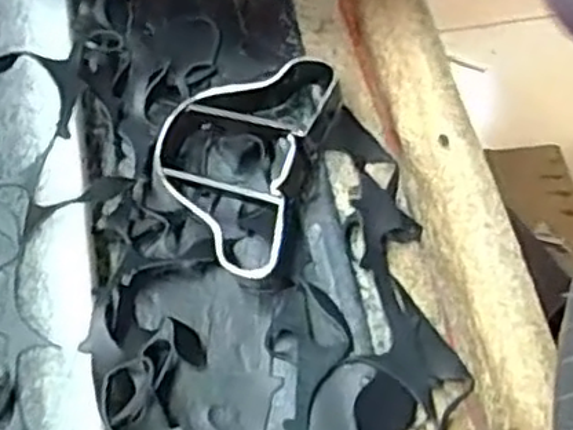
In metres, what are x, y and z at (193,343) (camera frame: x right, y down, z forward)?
(-0.052, 0.071, 0.475)

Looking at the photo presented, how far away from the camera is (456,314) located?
0.47 m

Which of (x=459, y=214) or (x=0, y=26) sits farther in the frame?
(x=0, y=26)

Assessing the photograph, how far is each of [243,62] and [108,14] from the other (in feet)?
0.34

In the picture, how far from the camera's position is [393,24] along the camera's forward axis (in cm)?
52.7

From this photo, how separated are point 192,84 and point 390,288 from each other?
0.18 m

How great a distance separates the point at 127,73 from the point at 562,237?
1092mm

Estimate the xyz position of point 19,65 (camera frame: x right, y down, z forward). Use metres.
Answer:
(-0.164, -0.092, 0.515)

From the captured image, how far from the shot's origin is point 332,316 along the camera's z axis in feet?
1.56

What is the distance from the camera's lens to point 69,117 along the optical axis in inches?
20.02

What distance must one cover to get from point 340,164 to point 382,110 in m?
0.04

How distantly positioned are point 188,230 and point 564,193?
3.783 ft

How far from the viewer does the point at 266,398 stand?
0.47m

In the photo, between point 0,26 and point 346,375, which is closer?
point 346,375

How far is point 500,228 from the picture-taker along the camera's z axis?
1.526 ft

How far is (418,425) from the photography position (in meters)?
0.45

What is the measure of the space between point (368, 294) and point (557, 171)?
45.41 inches

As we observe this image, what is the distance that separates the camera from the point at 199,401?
0.48 meters

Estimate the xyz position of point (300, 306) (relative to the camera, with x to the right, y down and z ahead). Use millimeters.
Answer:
(8, 50, 477)

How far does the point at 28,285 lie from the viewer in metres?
0.46
